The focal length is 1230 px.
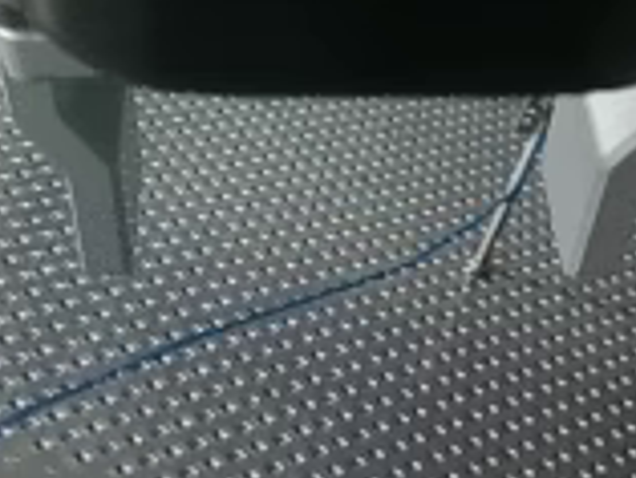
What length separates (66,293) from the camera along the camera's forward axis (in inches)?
26.19

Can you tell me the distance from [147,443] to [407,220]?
28.0 centimetres

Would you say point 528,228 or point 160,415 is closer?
point 160,415

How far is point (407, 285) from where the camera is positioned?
0.755m

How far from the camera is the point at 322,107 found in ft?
2.947

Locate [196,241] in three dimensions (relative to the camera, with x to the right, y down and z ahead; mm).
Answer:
(-73, 1, 733)

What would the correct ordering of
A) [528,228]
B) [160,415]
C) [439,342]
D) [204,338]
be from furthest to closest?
[528,228] > [439,342] > [204,338] > [160,415]

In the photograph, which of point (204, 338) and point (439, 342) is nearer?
point (204, 338)

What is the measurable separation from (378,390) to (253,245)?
129mm

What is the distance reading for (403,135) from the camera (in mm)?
898

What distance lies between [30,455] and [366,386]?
192 mm

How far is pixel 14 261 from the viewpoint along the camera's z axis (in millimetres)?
673

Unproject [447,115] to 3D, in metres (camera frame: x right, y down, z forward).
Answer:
(0.098, -0.094, 0.937)

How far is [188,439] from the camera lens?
60.7 cm

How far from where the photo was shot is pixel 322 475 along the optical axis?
0.613m

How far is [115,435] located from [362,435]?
0.429 ft

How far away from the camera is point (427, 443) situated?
651mm

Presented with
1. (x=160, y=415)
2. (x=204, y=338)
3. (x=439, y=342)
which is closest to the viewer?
(x=160, y=415)

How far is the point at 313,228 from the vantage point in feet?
2.547

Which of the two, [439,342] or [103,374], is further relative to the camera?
[439,342]

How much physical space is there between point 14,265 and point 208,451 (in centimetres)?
16.0

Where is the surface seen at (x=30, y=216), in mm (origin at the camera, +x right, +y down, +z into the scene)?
(-167, -13, 708)

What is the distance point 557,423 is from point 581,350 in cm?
7.4
